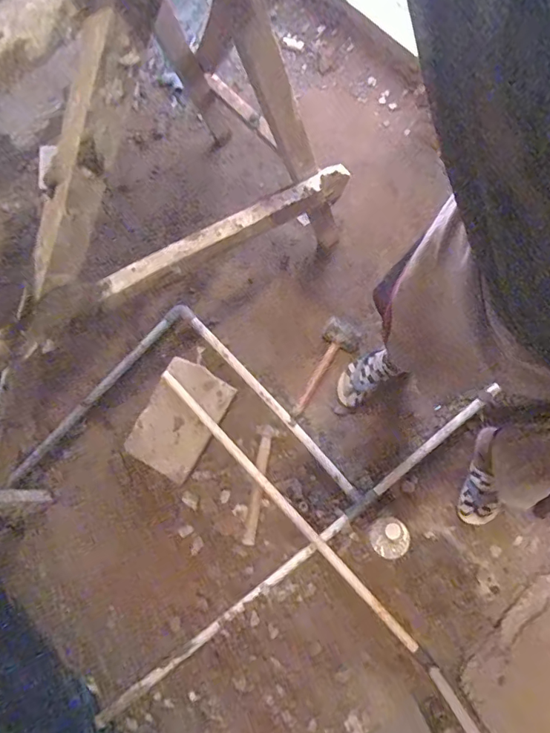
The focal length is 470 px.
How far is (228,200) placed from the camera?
1.565 meters

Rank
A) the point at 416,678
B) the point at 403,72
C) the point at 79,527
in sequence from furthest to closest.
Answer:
the point at 403,72 → the point at 79,527 → the point at 416,678

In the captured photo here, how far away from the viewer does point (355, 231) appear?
55.49 inches

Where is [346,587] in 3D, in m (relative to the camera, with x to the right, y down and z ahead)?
(0.189, 0.585, 1.260)

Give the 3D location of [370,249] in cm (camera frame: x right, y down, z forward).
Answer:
(28.7, -35.4, 142.2)

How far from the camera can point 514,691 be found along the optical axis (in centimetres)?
92.3

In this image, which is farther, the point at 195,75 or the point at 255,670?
the point at 195,75

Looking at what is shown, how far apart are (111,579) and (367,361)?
0.917 metres

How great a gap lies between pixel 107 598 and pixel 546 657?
103.3 centimetres

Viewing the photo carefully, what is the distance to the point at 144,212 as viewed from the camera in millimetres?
1430

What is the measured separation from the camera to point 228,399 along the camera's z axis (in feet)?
4.357

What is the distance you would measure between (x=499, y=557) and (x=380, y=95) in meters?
1.424

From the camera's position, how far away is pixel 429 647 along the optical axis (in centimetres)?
119.8

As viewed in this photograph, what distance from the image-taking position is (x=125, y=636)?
123.9 cm

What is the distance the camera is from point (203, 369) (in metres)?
1.337

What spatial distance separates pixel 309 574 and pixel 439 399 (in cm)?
59.3

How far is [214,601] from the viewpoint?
4.179ft

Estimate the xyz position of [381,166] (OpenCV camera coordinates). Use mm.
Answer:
(328, -614, 1440)

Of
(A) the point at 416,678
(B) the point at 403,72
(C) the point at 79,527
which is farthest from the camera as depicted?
(B) the point at 403,72

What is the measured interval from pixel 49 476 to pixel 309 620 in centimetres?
81.0

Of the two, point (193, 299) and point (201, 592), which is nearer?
point (201, 592)

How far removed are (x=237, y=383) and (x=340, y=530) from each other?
1.596ft
